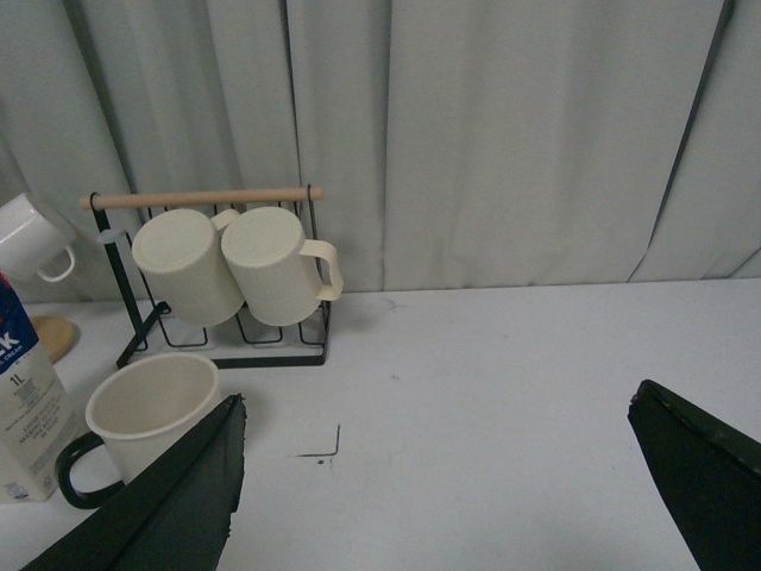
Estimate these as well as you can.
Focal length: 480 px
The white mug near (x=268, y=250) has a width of 8.9 cm.
